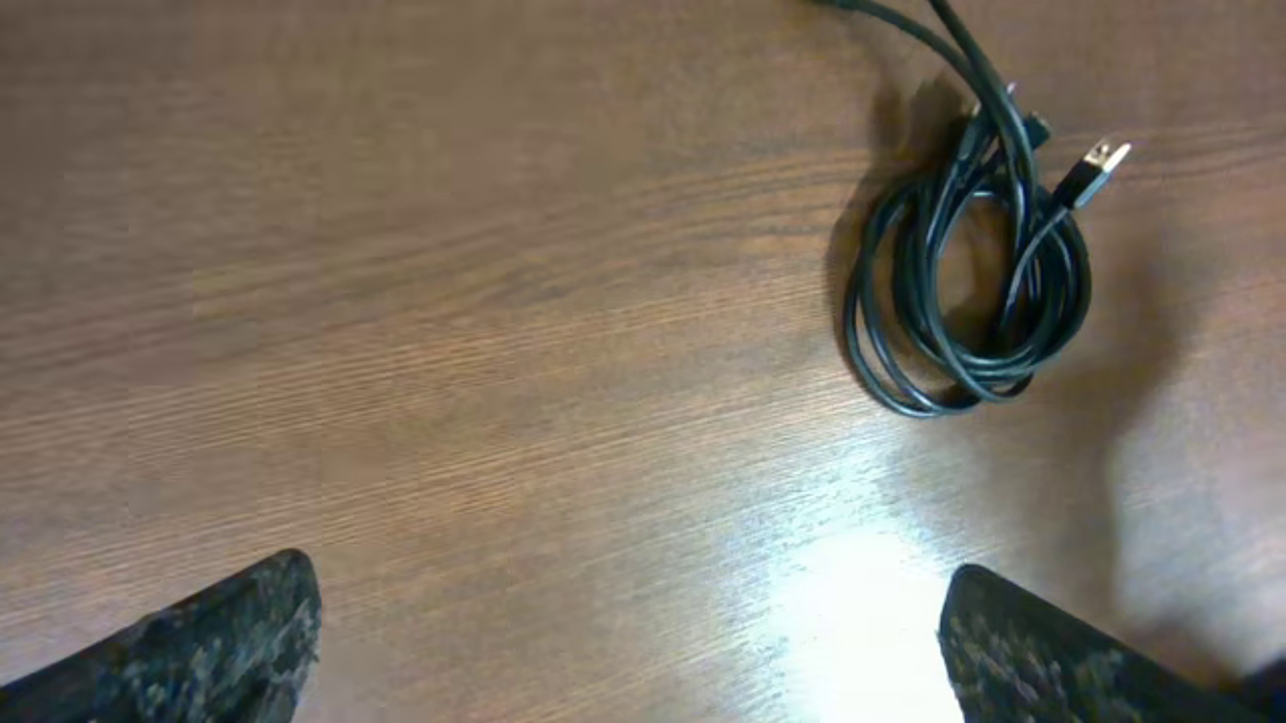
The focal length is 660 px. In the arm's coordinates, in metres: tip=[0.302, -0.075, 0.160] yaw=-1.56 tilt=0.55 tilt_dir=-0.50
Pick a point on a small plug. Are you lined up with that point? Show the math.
Small plug: pixel (1088, 177)
Spot straight below the gripper: (518, 452)
Error right in the picture ≈ 0.254 m
Error up in the picture ≈ 0.124 m
Picture right, in the arm's axes = (cos(yaw), sin(yaw)) = (cos(-1.56), sin(-1.56)) = (0.011, -1.000)
Picture up, in the arm's axes = (-sin(yaw), cos(yaw)) = (1.000, 0.011)
Move = error right × picture right + error up × picture up = 0.254 × (0.011, -1.000) + 0.124 × (1.000, 0.011) = (0.127, -0.253) m
New position = tip + move = (0.302, -0.075) + (0.127, -0.253) = (0.429, -0.328) m
Length of the move = √(0.127² + (-0.253)²) = 0.283 m
Lined up (within 0.02 m)? 0.283 ≥ 0.02, so no
